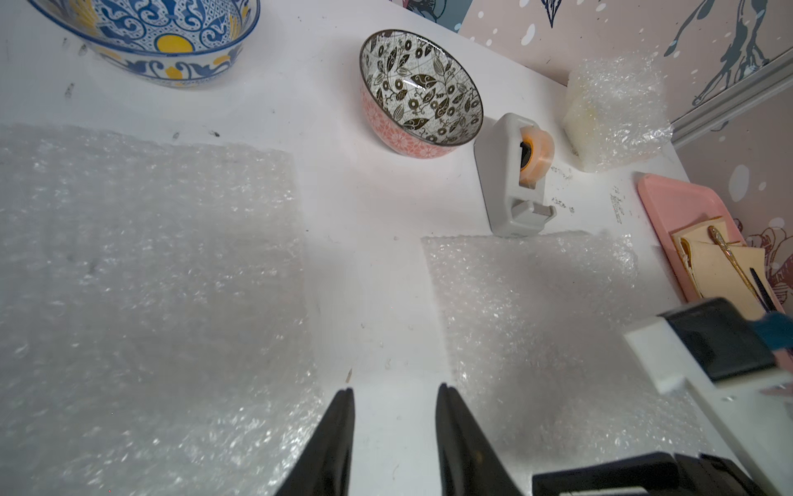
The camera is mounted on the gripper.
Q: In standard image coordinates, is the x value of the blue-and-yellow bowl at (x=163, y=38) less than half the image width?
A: yes
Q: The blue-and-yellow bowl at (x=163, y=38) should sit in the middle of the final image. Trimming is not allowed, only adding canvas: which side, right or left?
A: left
